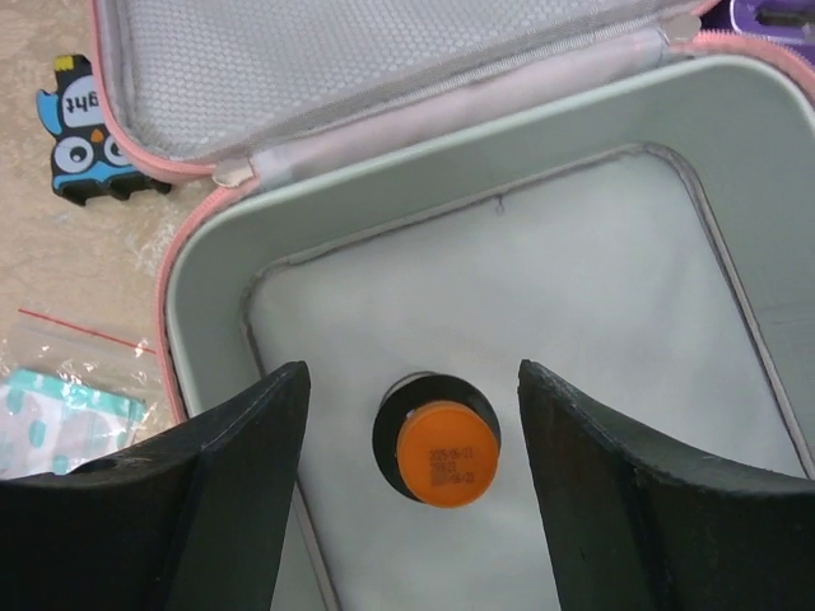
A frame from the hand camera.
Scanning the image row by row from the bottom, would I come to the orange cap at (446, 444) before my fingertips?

Yes.

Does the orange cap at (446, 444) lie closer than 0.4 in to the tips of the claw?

No.

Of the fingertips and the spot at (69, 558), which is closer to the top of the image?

The fingertips.

